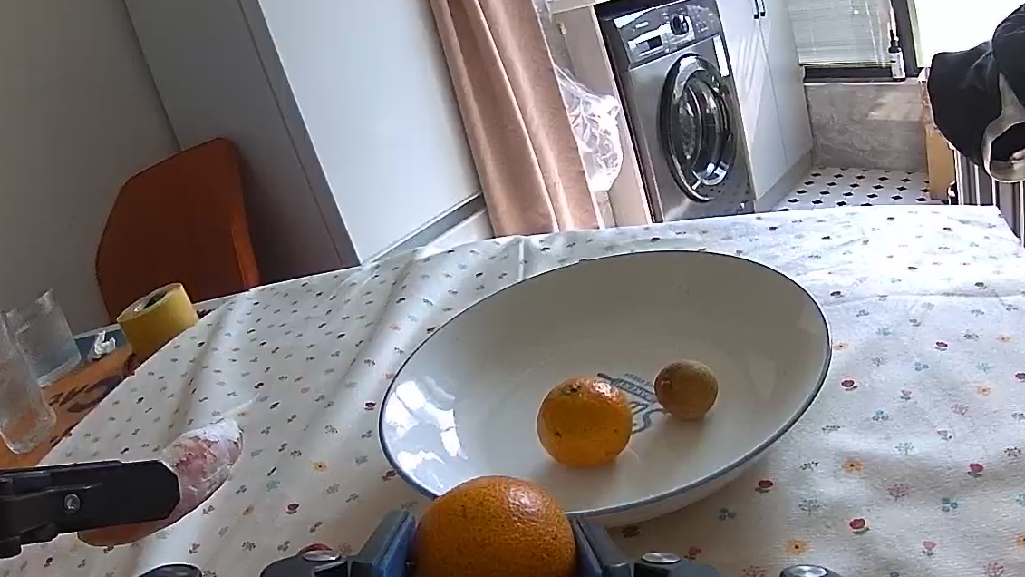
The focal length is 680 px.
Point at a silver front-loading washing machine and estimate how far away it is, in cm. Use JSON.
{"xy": [695, 115], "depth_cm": 180.5}
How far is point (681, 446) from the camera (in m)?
0.281
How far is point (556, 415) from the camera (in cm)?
28.1
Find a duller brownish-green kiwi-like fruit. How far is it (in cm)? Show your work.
Position in the image: (688, 389)
Opposite edges: (665, 411), (709, 367)
Apparent size = √((709 − 665)² + (411 − 367)²) = 62 px
Actual size ≈ 2.7 cm
Distance = focal length × actual size / apparent size = 680 × 2.7 / 62 = 29.6 cm
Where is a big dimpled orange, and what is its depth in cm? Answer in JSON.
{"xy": [493, 564], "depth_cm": 11.8}
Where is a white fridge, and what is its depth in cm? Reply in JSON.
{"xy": [287, 38], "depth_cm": 98.5}
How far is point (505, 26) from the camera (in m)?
1.224
